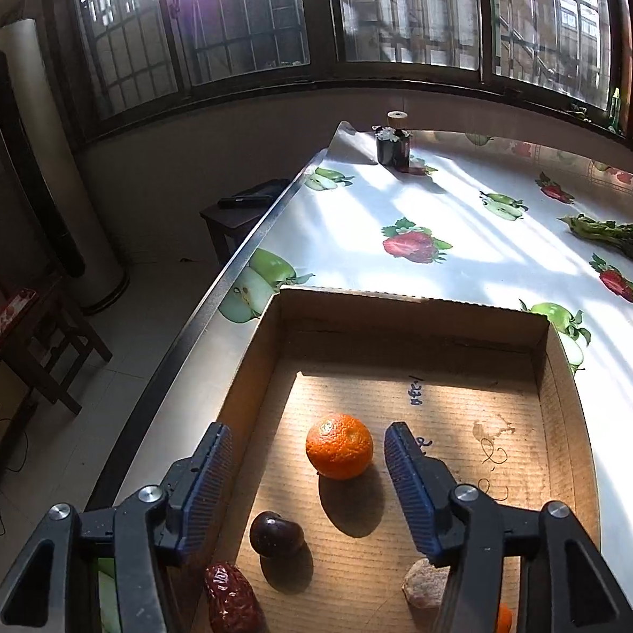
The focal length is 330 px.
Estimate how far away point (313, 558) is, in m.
0.144
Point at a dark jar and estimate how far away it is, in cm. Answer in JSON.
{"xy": [394, 144], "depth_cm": 45.1}
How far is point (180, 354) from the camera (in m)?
0.244
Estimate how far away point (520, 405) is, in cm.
18.7
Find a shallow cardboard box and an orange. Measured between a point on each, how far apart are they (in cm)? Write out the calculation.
Shallow cardboard box: pixel (562, 379), depth ≈ 16.5 cm
Orange: pixel (339, 446), depth ≈ 15.7 cm
Difference across the image ≈ 15.1 cm
Depth difference = 16.5 − 15.7 = 0.8 cm
Distance = √(difference across the image² + depth difference²) = √(15.1² + 0.8²) = 15.1 cm
